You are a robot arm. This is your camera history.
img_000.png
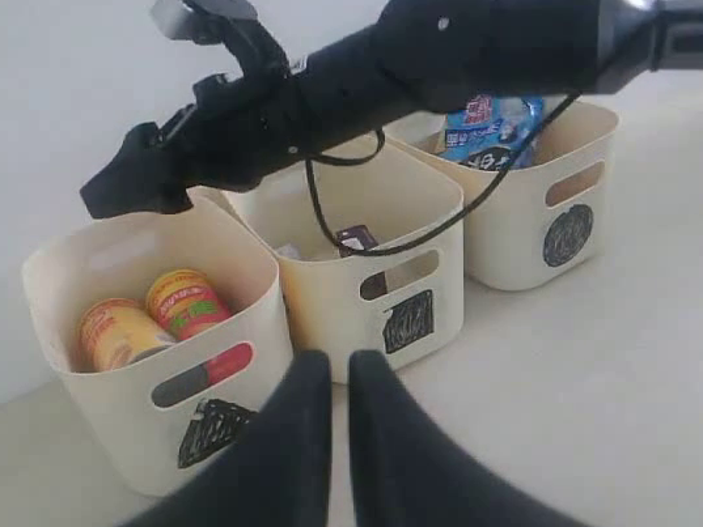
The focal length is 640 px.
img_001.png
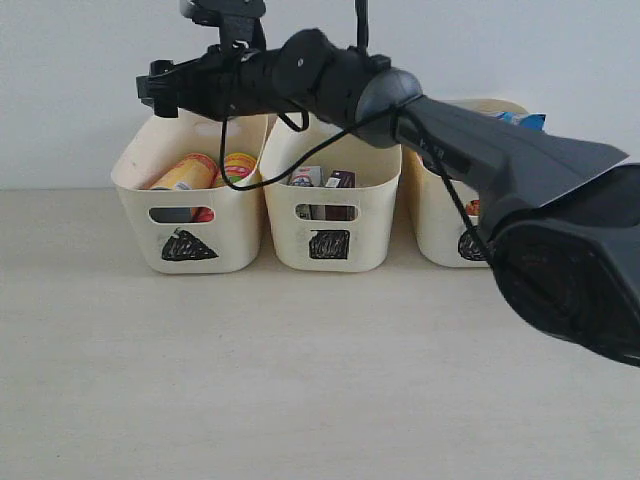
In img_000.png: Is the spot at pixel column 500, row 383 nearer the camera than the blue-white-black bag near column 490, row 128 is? Yes
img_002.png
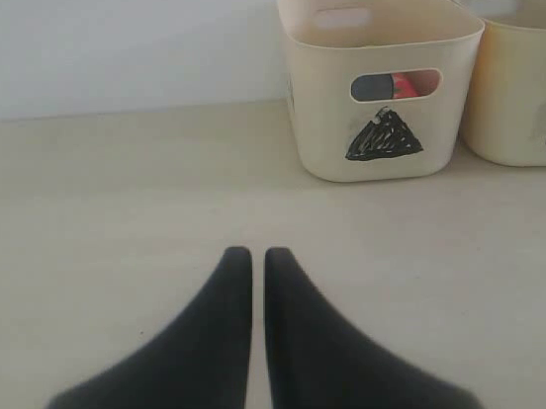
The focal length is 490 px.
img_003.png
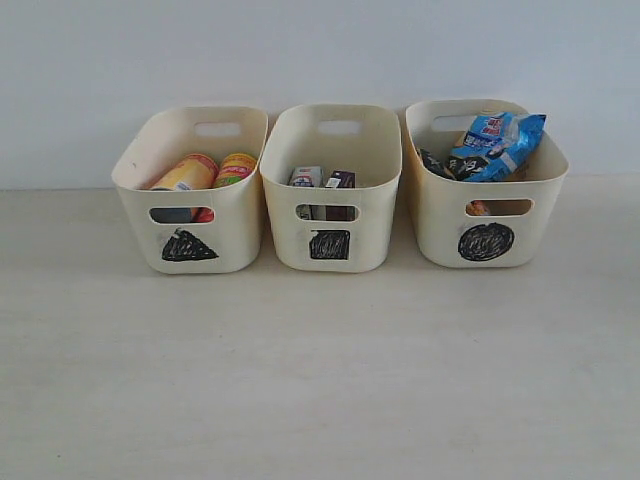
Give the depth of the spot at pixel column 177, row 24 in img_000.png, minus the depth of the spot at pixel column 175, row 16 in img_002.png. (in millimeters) -218 mm
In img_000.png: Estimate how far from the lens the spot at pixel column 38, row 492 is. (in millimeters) 519 mm
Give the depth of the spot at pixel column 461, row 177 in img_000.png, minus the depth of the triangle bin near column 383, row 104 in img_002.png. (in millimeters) 183 mm
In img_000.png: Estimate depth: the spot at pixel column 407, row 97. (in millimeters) 340 mm
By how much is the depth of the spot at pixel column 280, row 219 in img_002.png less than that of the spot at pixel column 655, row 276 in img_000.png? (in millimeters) 206 mm
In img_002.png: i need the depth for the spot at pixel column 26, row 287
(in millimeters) 379 mm
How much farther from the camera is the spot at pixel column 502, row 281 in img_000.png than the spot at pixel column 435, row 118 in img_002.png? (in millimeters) 215 mm
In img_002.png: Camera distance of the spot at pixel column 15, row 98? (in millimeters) 621 mm
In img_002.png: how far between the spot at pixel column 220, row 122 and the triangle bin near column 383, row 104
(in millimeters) 249 mm
